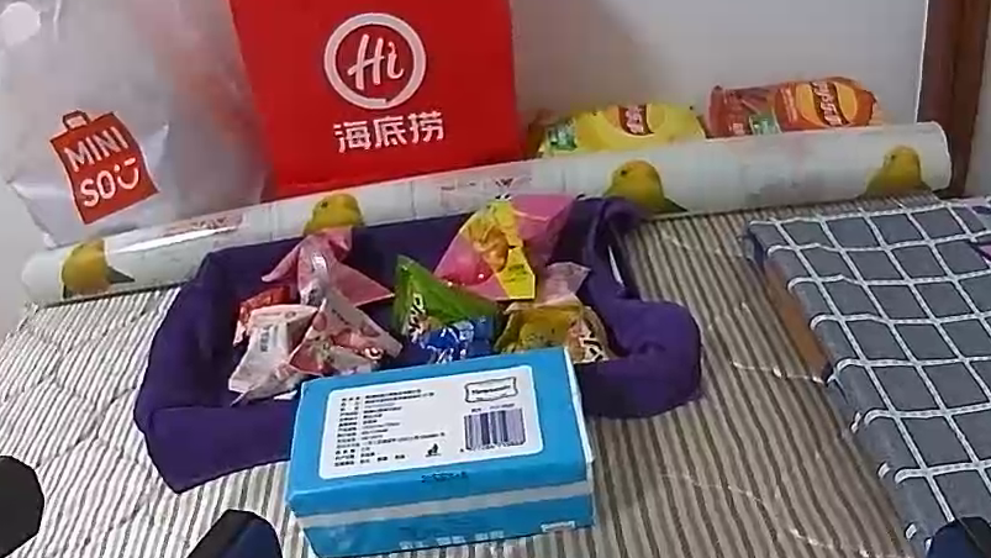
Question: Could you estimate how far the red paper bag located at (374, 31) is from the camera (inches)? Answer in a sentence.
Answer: The z-distance from the camera to the red paper bag located at (374, 31) is 22.1 in.

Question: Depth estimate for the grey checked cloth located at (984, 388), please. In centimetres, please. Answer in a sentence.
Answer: The range from the camera to the grey checked cloth located at (984, 388) is 43.2 cm.

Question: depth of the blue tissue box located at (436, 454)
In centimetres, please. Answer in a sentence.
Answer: The camera sees the blue tissue box located at (436, 454) at a depth of 36.4 cm.

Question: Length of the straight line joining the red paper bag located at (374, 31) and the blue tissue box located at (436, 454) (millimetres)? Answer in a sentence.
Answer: In the real scene, the red paper bag located at (374, 31) and the blue tissue box located at (436, 454) are separated by 367 mm, point to point.

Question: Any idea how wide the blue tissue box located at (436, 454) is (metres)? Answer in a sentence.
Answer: The span of the blue tissue box located at (436, 454) from edge to edge is 0.097 m.

